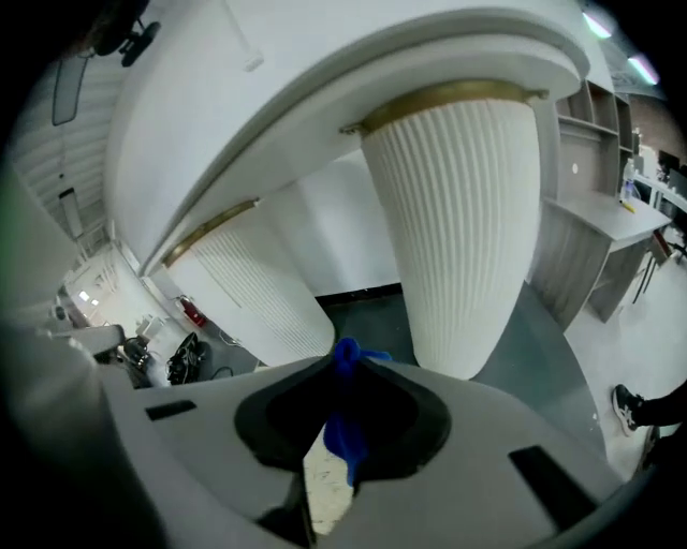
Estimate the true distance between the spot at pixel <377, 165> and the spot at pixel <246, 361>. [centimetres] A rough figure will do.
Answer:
Approx. 122 centimetres.
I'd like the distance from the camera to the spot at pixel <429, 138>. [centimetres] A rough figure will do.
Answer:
Approx. 13 centimetres.
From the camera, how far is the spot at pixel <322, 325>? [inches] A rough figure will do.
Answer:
Approx. 29 inches.
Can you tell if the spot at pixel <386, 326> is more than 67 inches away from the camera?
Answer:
No.
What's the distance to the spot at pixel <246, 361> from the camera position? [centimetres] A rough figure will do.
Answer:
Approx. 89 centimetres.
